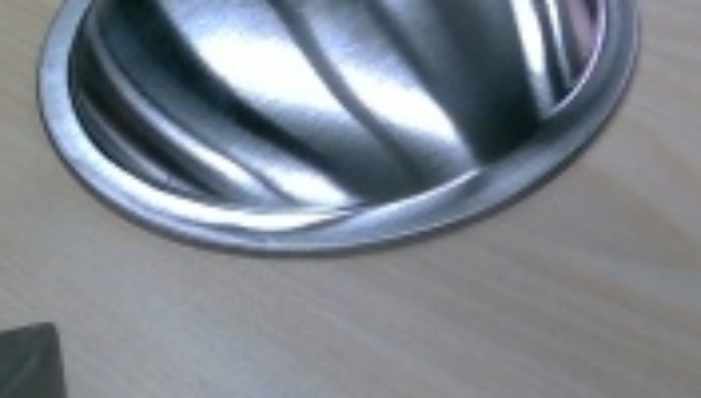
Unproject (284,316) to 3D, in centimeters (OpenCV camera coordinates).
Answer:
(-1.3, 2.3, 16.9)

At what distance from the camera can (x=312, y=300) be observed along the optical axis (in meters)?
0.170

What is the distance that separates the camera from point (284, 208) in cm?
18.2

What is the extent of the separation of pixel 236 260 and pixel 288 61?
0.177 feet

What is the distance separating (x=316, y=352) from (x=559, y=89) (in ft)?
0.268

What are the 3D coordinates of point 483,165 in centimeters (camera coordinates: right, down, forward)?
(2.8, -0.7, 18.3)

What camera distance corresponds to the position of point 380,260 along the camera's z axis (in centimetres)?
17.4

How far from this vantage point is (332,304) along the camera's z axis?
169 millimetres

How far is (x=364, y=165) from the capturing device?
0.186 m

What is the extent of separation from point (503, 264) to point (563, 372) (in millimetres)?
27

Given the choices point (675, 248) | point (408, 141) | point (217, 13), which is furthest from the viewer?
point (217, 13)

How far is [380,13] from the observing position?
215 mm

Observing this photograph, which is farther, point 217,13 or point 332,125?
point 217,13

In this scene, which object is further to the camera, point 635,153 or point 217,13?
point 217,13

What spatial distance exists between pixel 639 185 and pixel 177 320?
9.8 centimetres

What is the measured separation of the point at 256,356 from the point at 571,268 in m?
0.063

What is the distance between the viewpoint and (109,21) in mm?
230

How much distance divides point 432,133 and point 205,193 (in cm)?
5.0

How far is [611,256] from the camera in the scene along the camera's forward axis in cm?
16.8

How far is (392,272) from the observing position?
6.78 inches

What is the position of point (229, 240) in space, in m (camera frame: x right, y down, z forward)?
(-0.025, 0.009, 0.180)

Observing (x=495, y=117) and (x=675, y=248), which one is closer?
(x=675, y=248)

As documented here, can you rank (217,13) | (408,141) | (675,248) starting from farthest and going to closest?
(217,13), (408,141), (675,248)
